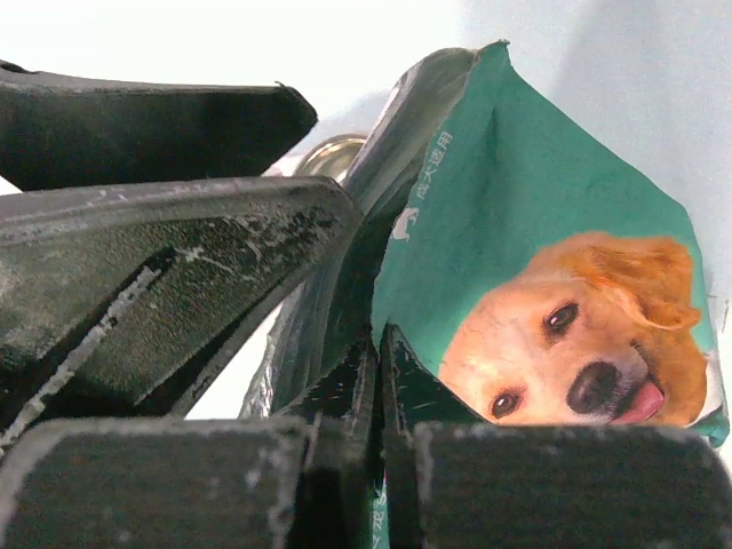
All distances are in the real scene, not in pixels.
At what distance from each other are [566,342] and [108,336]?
0.483 ft

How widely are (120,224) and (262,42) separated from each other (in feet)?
1.93

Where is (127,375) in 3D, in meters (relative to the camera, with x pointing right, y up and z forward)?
(-0.049, -0.021, 0.102)

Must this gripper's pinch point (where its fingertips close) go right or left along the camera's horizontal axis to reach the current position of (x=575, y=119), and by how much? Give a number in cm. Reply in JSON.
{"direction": "right", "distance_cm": 18.1}

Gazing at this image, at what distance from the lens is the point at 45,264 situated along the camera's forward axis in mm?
83

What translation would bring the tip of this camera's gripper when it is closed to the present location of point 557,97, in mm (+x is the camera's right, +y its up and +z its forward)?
(168, 177, 285)

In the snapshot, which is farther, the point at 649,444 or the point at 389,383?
the point at 389,383

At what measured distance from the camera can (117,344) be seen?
97 millimetres

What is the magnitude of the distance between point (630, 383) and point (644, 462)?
176 millimetres

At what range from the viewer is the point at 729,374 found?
1.178ft

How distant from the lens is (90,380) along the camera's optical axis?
9.9 centimetres

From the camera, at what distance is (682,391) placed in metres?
0.19

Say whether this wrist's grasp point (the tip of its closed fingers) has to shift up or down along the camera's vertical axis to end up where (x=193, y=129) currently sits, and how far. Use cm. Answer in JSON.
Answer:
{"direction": "up", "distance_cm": 5.9}

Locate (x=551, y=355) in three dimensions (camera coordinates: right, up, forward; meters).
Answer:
(0.067, -0.029, 0.175)

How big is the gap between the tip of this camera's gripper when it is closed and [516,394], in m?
0.06

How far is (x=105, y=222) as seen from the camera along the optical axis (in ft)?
0.27

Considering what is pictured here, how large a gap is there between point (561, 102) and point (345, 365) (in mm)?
410

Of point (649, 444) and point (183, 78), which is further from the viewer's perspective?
point (183, 78)

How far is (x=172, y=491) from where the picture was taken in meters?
0.03

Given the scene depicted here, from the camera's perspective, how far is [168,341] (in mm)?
100

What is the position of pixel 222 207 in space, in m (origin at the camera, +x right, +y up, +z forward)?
(-0.025, 0.012, 0.088)

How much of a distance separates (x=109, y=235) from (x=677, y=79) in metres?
0.46

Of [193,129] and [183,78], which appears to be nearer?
[193,129]

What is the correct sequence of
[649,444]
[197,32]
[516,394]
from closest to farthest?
[649,444] < [516,394] < [197,32]

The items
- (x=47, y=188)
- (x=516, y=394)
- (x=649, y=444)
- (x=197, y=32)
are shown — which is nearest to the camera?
(x=649, y=444)

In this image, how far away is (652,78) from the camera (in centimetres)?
40.0

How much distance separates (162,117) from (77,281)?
6.6 centimetres
